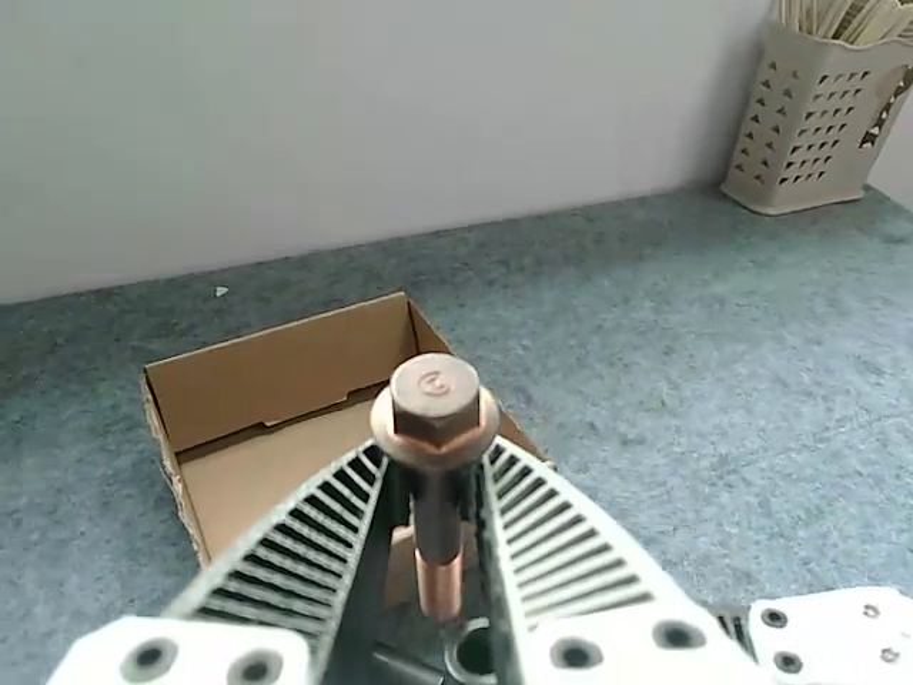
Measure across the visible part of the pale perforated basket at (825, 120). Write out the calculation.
Real span ≈ 15.7 cm
Opposite edges: (796, 210), (843, 43)
Span in the image = √((843 - 796)² + (210 - 43)²) = 173 px
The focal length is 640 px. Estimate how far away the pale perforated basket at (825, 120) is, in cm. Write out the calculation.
Distance = focal length · real span / span in the image = 640 · 15.7 / 173 = 58.1 cm
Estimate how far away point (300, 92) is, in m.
0.447
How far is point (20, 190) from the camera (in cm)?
40.9
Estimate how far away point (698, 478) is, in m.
0.359
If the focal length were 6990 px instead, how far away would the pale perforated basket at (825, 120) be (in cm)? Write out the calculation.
Distance = focal length · real span / span in the image = 6990 · 15.7 / 173 = 634.4 cm
